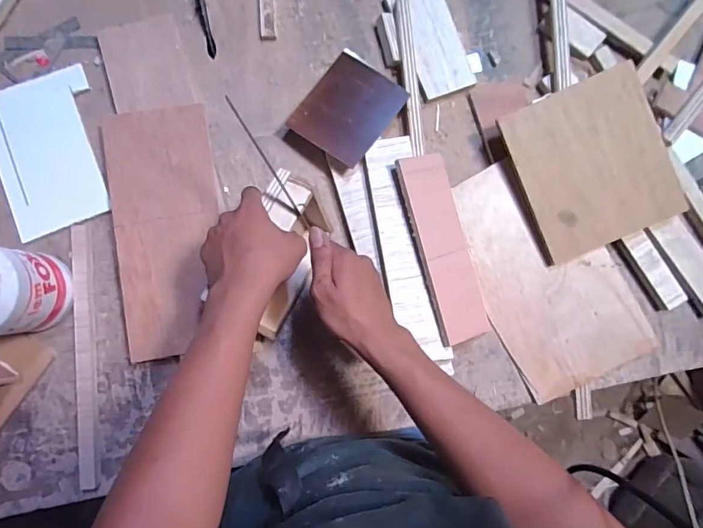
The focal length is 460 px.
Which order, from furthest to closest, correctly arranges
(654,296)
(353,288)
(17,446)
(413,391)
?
1. (654,296)
2. (17,446)
3. (353,288)
4. (413,391)

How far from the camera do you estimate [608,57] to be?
640 mm

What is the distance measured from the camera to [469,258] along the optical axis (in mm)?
606

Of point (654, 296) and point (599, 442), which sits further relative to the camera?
point (599, 442)

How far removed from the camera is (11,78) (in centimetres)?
58.7

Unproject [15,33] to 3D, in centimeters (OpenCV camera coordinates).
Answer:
(-45.1, -30.9, 59.0)

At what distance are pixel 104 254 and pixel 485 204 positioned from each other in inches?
19.78

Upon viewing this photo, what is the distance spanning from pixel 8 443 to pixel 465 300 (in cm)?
60.6

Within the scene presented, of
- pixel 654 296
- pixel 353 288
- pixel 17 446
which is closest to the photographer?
pixel 353 288

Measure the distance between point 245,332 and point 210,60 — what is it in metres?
0.420

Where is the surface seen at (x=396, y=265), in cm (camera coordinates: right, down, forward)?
(5.6, 0.2, 58.2)

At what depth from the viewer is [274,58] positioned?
624 mm

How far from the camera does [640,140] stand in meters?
0.599

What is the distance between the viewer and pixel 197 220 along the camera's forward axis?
56.5 cm

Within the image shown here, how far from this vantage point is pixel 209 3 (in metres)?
0.616

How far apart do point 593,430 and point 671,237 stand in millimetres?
973

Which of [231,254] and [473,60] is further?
[473,60]

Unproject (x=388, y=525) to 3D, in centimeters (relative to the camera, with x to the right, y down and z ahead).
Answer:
(2.5, 17.7, 31.3)

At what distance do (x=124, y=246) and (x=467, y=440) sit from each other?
44.9 cm

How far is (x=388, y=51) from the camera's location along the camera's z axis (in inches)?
24.50

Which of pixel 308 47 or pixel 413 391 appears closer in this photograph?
pixel 413 391

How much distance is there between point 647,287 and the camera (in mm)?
628

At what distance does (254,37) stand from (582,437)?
1.386 metres
